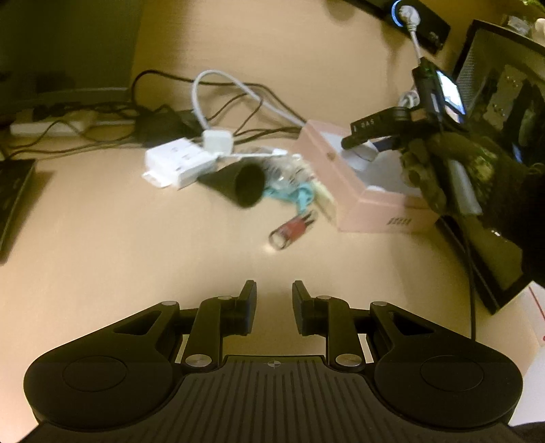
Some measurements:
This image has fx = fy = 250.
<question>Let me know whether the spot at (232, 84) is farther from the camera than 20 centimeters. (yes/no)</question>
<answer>Yes</answer>
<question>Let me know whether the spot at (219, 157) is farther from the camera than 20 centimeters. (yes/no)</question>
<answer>Yes</answer>
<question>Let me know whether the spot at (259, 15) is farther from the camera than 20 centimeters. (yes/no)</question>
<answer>Yes</answer>
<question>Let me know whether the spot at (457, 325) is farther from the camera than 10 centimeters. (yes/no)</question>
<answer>Yes</answer>
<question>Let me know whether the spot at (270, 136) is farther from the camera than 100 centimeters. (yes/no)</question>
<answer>No</answer>
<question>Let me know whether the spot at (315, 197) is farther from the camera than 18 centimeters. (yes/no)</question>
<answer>Yes</answer>
